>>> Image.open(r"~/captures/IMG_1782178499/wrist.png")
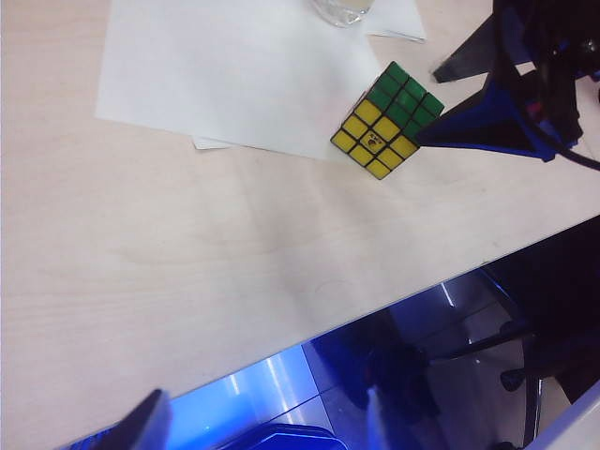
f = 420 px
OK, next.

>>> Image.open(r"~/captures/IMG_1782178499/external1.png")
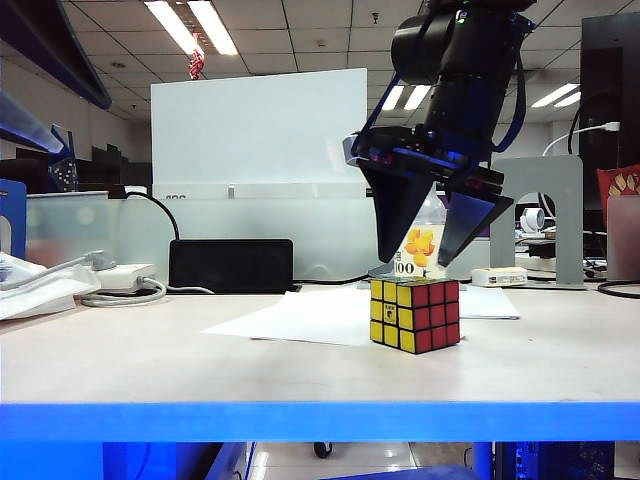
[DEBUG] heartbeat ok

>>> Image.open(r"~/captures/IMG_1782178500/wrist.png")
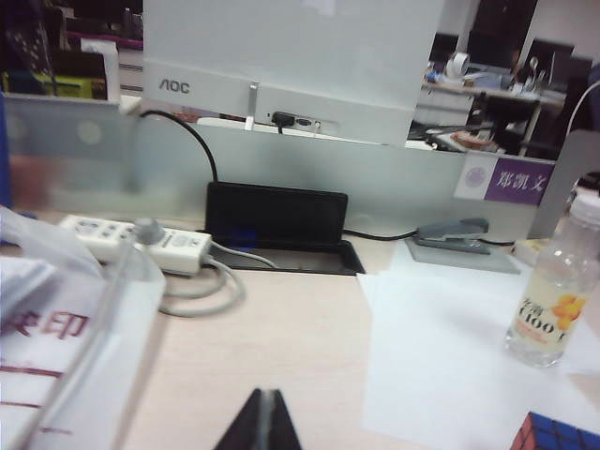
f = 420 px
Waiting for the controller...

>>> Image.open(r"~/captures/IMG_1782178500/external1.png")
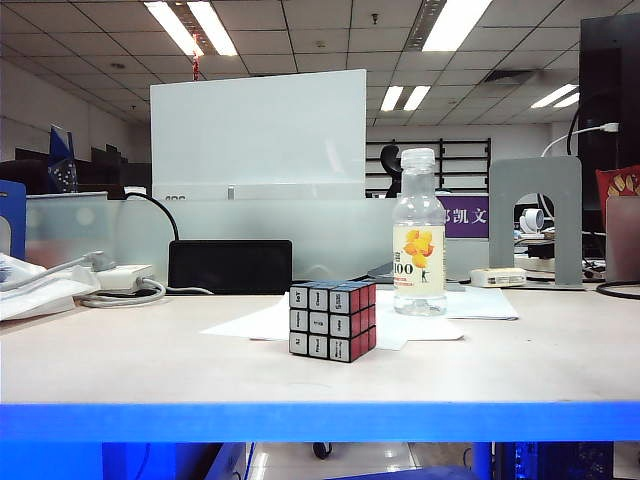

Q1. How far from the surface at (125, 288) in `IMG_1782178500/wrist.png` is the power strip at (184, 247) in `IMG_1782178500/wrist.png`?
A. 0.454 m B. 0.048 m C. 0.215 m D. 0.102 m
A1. D.

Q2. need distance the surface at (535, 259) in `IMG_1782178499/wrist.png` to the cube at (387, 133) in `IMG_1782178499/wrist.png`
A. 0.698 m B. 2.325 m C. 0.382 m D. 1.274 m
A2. A.

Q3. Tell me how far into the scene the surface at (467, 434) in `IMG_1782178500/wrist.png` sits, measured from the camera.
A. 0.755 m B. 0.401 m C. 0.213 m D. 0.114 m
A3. B.

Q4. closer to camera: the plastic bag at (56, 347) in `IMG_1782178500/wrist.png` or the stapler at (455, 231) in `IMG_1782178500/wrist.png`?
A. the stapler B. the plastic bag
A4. B.

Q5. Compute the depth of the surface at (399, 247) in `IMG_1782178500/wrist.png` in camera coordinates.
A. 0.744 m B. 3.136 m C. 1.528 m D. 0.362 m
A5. A.

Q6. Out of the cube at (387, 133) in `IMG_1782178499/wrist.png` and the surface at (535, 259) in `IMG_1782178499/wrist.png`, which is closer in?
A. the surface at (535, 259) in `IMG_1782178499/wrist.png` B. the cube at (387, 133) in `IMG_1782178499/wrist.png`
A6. B.

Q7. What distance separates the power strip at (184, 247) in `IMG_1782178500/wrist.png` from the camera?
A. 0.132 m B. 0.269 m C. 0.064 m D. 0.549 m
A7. D.

